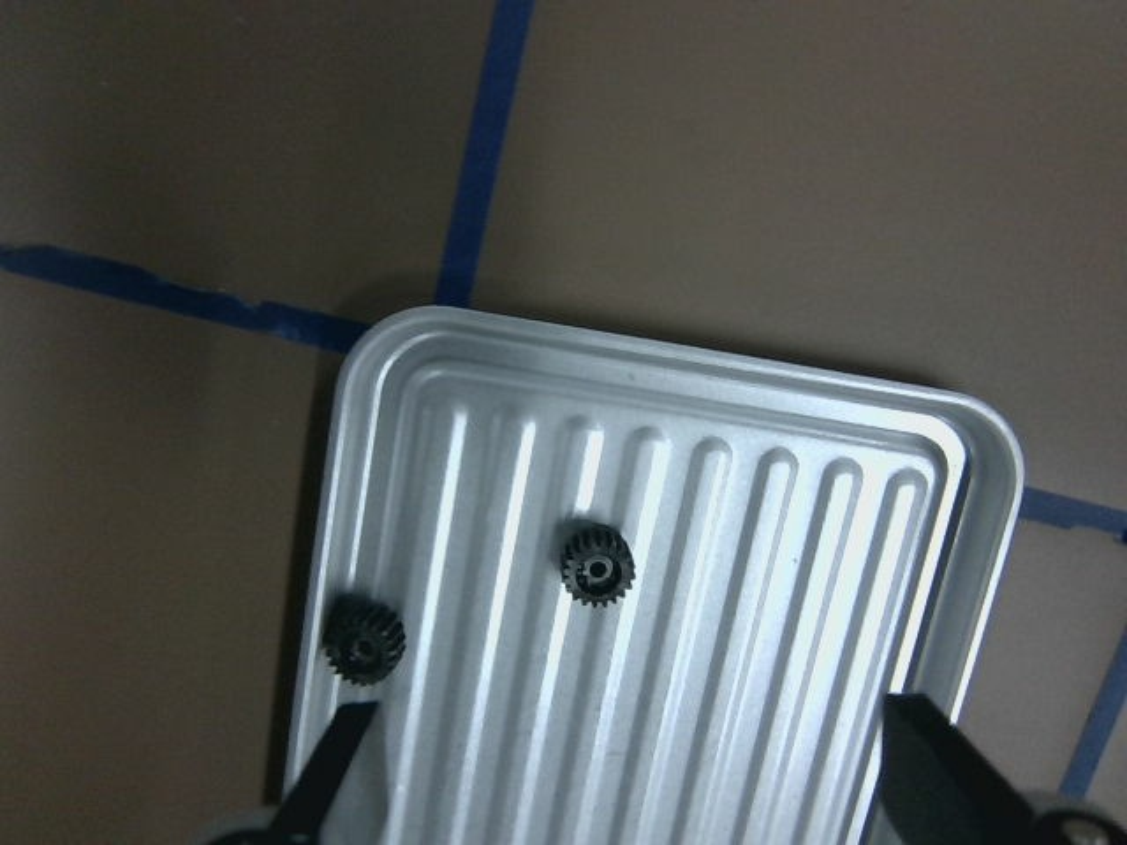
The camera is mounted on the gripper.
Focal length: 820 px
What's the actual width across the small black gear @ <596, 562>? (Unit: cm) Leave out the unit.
2.0
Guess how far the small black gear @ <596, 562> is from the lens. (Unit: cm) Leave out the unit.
23.7
